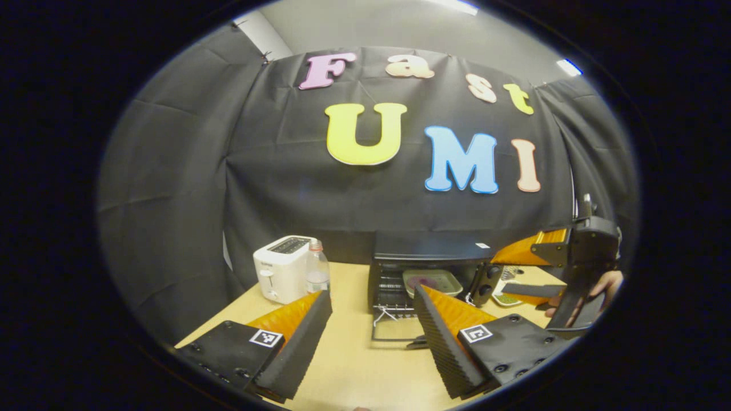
What is the distance between the camera and the black electric oven at pixel (427, 264)? A rough figure will do. Spell it out.
thirty-nine centimetres
The boxy white toaster at pixel (281, 275) nearer to the lens than the point at (440, 172)?
yes
What's the z-distance of the point at (324, 337) from the camera? A rough figure will do. Spell it out.
thirty-three centimetres
For this image, is the camera closer to the point at (296, 83) or not, when compared with the point at (432, 329)?
no
Please report the distance between the lens and the point at (301, 93). A rough figure will do. Spell it out.
seventy-four centimetres
Give me the range from the camera to the point at (354, 137). A rough figure will do. Spell it out.
seventy-two centimetres
Depth estimate for the point at (349, 256), please. A rough figure will do. Spell it out.
seventy-seven centimetres
how far is the point at (432, 329) from the black electric oven at pixel (427, 264) in real life
A rough figure will do. Spell it out.
thirty-three centimetres
